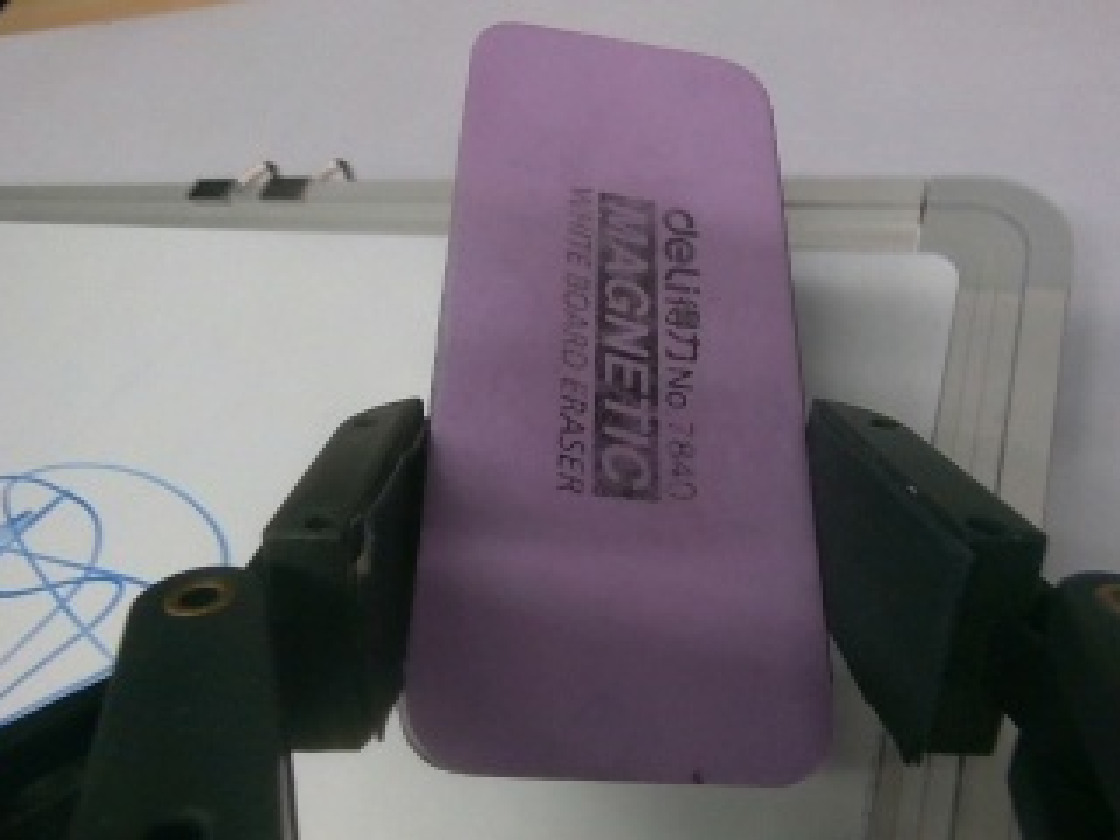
The purple eraser located at (617, 656) measures 4.7 cm across.
The estimated distance from the scribble located at (40, 558) to the purple eraser located at (617, 656) is 19.1 cm.
Depth comparison of the scribble located at (40, 558) and the purple eraser located at (617, 656): the farther is the scribble.
